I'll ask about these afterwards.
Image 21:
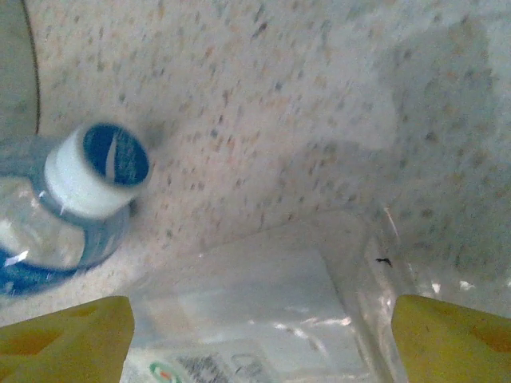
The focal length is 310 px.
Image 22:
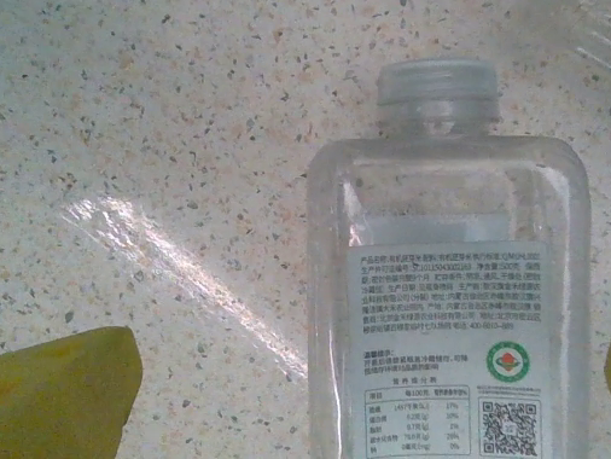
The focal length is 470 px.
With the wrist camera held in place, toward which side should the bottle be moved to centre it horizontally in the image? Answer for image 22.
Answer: Left.
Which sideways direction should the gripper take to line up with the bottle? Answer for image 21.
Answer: Left.
